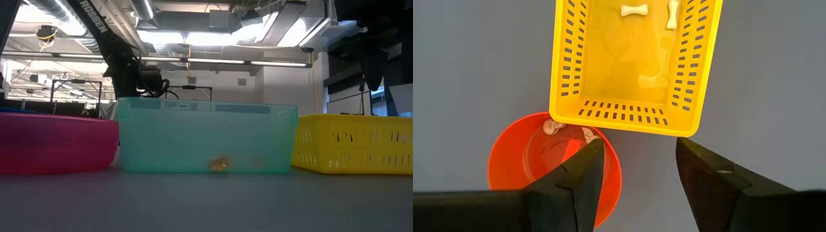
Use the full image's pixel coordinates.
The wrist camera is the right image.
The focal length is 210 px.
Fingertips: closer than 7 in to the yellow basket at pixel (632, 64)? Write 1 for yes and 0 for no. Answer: 1
